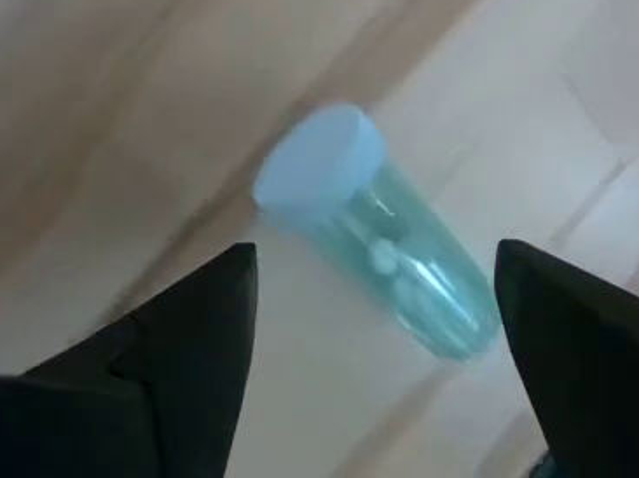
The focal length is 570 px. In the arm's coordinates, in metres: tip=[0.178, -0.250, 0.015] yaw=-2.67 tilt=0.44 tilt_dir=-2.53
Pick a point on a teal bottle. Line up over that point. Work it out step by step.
Teal bottle: at (376, 255)
Spot straight below the gripper: (348, 243)
Gap right in the picture ≈ 0.007 m
Gap up in the picture ≈ -0.004 m
Picture right, in the arm's axes = (cos(yaw), sin(yaw)) = (cos(-2.67), sin(-2.67)) = (-0.891, -0.454)
Picture up, in the arm's axes = (-sin(yaw), cos(yaw)) = (0.454, -0.891)
Move = gap right * picture right + gap up * picture up = 0.007 * (-0.891, -0.454) + (-0.004) * (0.454, -0.891) = (-0.008, 0.000) m
New position = tip + move = (0.178, -0.250) + (-0.008, 0.000) = (0.170, -0.250) m
Length of the move = sqrt((-0.008)^2 + 0.000^2) = 0.008 m
Already lined up (within 0.02 m)? 0.008 < 0.02, so yes
